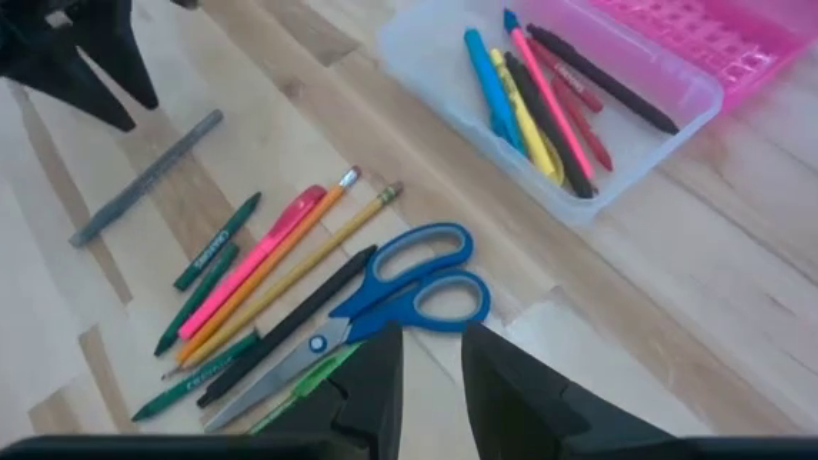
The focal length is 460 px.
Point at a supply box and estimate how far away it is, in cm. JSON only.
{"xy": [558, 86], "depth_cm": 34.3}
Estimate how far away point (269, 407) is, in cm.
27.3
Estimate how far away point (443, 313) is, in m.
0.286
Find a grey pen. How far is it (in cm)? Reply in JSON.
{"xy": [149, 177], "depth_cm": 36.2}
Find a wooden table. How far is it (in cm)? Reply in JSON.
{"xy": [673, 287], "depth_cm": 27.8}
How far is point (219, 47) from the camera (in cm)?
42.1
